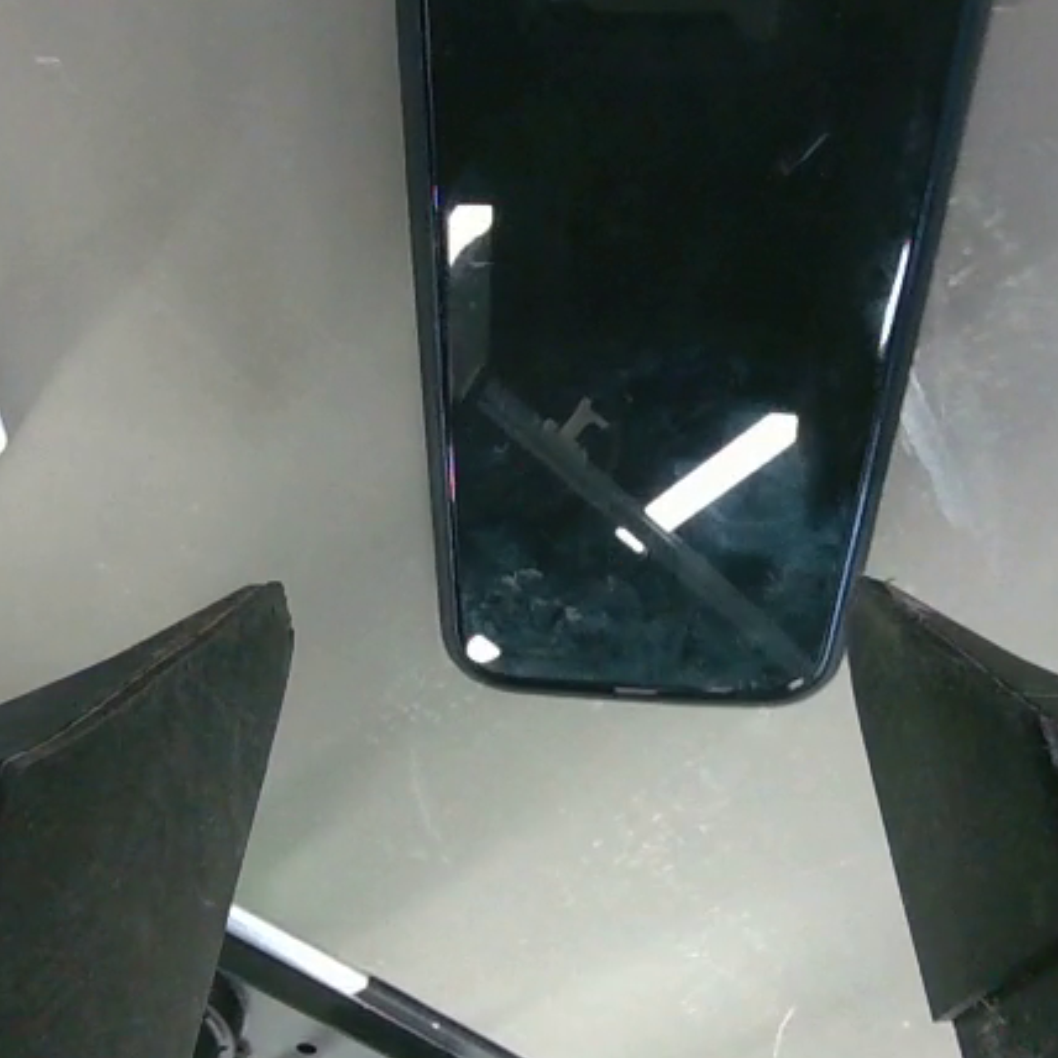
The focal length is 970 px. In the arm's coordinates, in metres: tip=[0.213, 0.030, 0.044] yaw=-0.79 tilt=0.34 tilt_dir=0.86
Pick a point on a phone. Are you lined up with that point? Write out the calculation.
Phone: pixel (683, 97)
Spot straight below the gripper: (567, 526)
Gap right in the image ≈ 0.017 m
Gap up in the image ≈ 0.071 m
Image right, in the arm's axes = (cos(yaw), sin(yaw)) = (cos(-0.79), sin(-0.79)) = (0.704, -0.710)
Image up, in the arm's axes = (-sin(yaw), cos(yaw)) = (0.710, 0.704)
Move = gap right × image right + gap up × image up = 0.017 × (0.704, -0.710) + 0.071 × (0.710, 0.704) = (0.062, 0.038) m
Goal = tip + move = (0.213, 0.030) + (0.062, 0.038) = (0.275, 0.068) m
Length of the move = √(0.062² + 0.038²) = 0.073 m
Lined up (within 0.02 m)? 0.073 ≥ 0.02, so no
